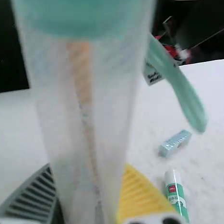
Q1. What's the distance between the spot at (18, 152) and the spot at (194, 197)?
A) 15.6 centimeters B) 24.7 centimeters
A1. B)

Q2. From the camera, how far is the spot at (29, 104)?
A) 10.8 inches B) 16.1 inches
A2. B)

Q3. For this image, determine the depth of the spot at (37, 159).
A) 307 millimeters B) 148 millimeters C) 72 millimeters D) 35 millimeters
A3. A)

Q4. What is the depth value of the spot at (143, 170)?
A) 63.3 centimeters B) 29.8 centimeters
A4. B)

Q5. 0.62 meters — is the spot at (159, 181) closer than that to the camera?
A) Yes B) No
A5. A)

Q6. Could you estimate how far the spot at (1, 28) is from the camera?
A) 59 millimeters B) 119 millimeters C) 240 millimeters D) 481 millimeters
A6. D)

